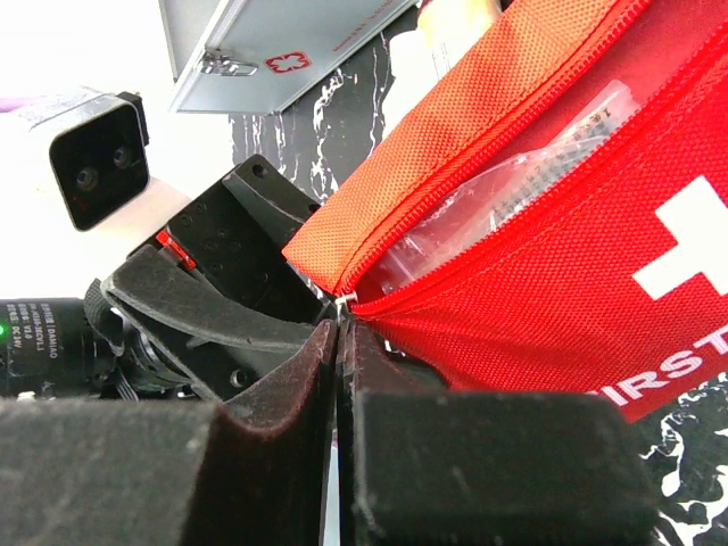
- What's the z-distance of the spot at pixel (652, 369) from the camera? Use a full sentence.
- The distance between the lens and the spot at pixel (652, 369) is 13.2 cm.
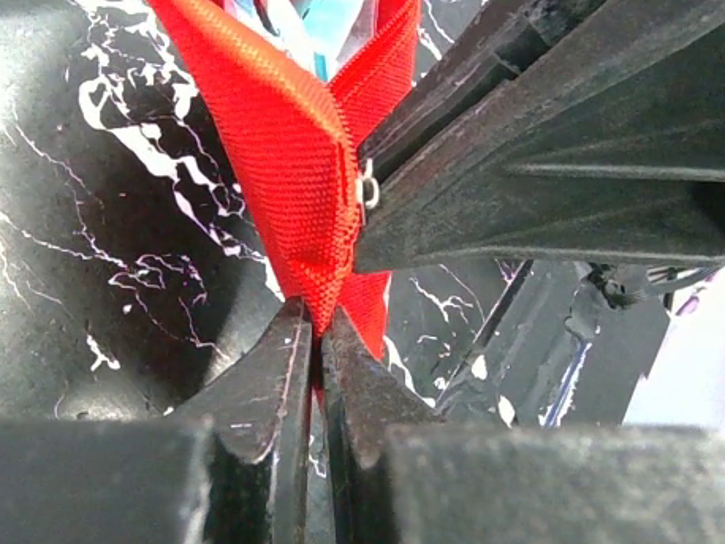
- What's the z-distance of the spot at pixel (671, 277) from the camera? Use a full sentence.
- The distance between the lens and the spot at pixel (671, 277) is 40.8 cm.
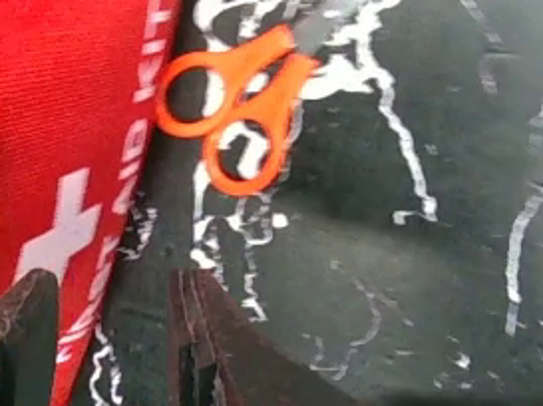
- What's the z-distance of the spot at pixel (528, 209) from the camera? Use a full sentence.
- The distance between the lens and the spot at pixel (528, 209) is 22.2 cm.
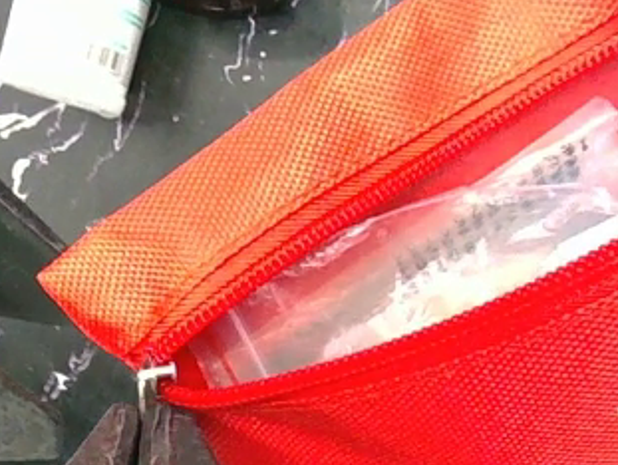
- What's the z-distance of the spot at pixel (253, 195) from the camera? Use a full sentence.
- The distance between the lens and the spot at pixel (253, 195) is 12.1 cm.
